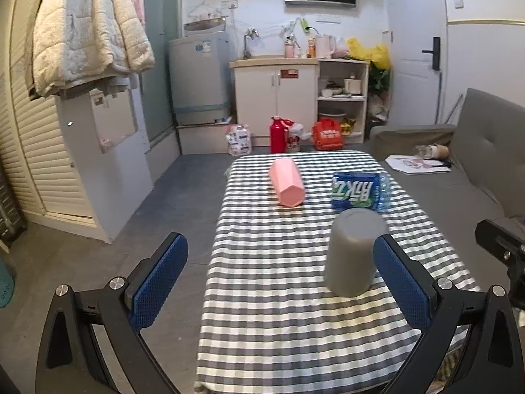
Q1. I'm curious how wide the pink faceted cup at pixel (287,186) is. In inches, please. Digits only.
A1. 2.3

Q2. Give the depth of the pink faceted cup at pixel (287,186) relative to the camera. In inches, please. Digits only.
A2. 16.2

Q3. Work out how far the pink faceted cup at pixel (287,186) is from the checked tablecloth at pixel (281,342). In inches, please. Digits only.
A3. 10.5

Q4. Find the distance between the grey cup at pixel (349,252) and the camera. In inches, please. Digits only.
A4. 8.7

